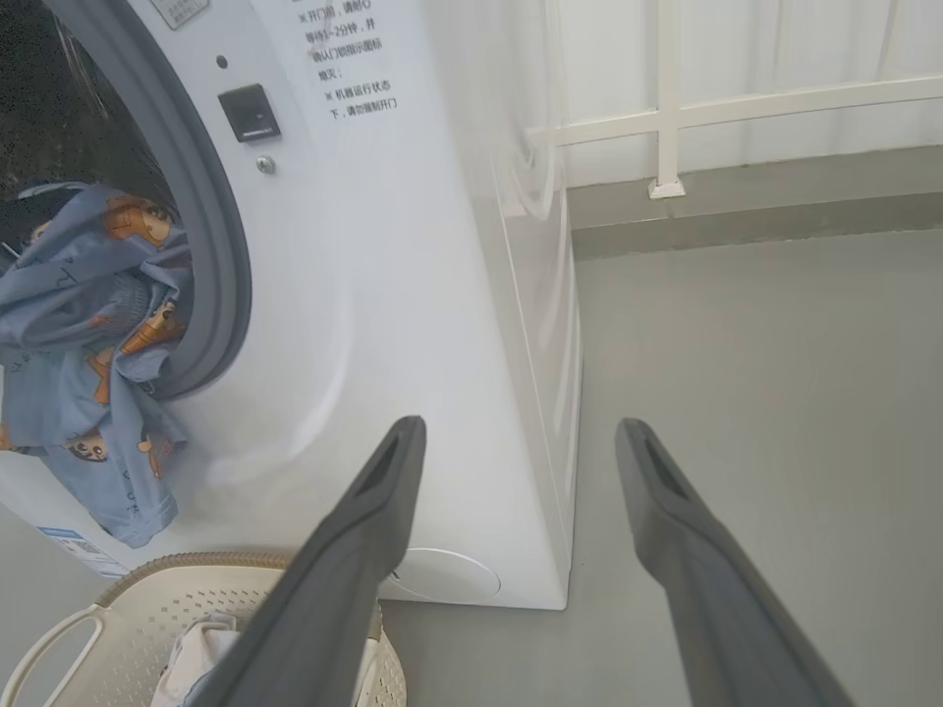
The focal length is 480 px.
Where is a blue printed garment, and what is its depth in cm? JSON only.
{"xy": [80, 333], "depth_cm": 31.6}
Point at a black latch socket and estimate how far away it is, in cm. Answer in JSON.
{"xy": [249, 113], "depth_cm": 21.5}
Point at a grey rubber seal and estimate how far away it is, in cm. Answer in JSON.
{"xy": [221, 254], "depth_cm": 26.6}
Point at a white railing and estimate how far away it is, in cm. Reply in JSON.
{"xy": [663, 97], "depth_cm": 93.4}
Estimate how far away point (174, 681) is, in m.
0.40
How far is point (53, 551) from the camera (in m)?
0.67
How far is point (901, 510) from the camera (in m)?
0.48
